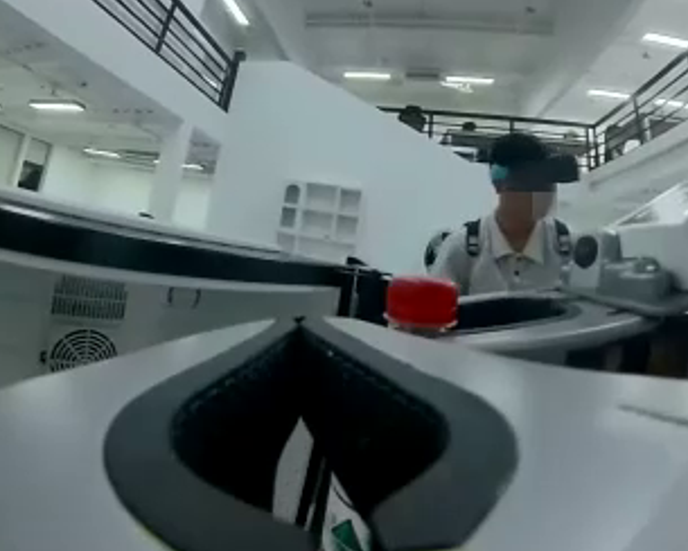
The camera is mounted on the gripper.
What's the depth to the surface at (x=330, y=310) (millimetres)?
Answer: 365mm
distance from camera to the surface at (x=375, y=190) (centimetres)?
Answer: 403.1cm
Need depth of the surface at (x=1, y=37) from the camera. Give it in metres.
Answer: 1.698m
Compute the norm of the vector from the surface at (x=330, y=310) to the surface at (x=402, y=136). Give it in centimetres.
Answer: 410.1cm
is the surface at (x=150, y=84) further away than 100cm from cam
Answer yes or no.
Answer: Yes
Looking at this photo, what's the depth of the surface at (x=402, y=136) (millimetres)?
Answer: 4003mm
